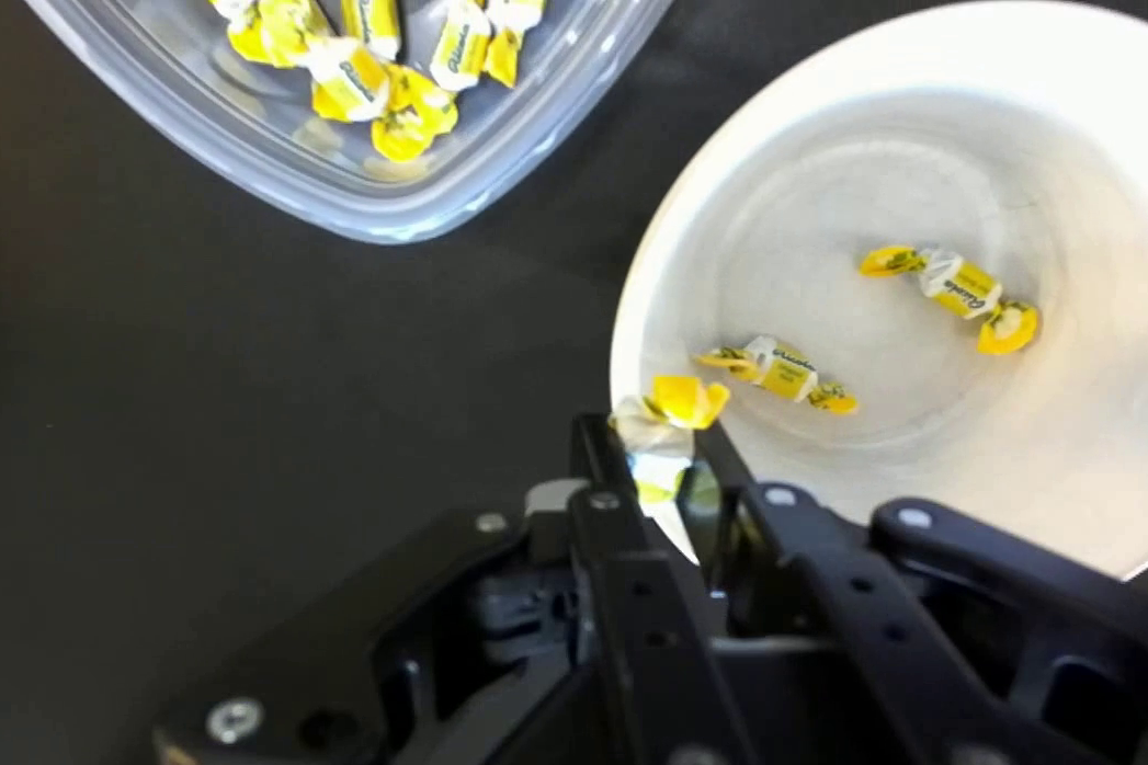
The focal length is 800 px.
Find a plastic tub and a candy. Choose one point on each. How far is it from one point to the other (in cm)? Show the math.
Plastic tub: at (222, 102), depth ≈ 22.5 cm
Candy: at (967, 292), depth ≈ 24.5 cm
Difference across the image ≈ 22.5 cm
Depth difference = 24.5 - 22.5 = 2.0 cm
Straight-line distance = sqrt(difference across the image^2 + depth difference^2) = sqrt(22.5^2 + 2.0^2) = 22.6 cm
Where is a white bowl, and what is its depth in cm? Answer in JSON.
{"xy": [987, 129], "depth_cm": 21.9}
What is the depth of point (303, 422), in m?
0.31
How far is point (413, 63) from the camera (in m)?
0.26
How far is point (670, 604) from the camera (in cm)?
9.5
